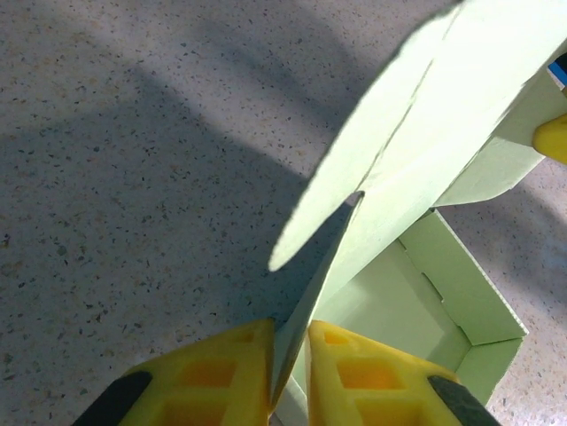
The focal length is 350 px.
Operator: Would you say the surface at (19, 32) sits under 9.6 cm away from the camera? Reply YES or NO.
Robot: NO
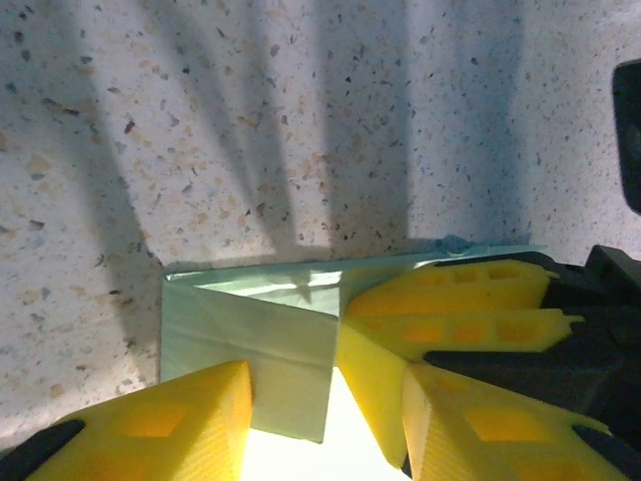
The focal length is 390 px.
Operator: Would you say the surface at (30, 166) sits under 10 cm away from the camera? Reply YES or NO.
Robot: YES
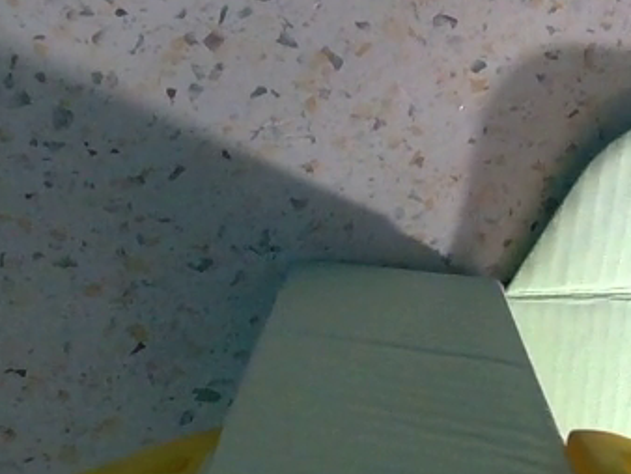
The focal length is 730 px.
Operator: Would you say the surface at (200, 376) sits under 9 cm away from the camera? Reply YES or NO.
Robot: NO
